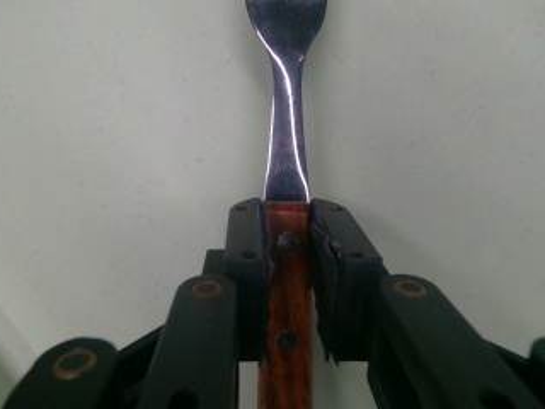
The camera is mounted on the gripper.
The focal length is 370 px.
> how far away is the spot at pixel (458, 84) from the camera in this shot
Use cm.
11.6
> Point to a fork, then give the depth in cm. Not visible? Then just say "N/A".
(285, 103), 9.1 cm
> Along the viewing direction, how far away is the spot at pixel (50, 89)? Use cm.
13.0
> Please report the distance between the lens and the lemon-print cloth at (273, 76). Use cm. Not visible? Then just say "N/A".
N/A
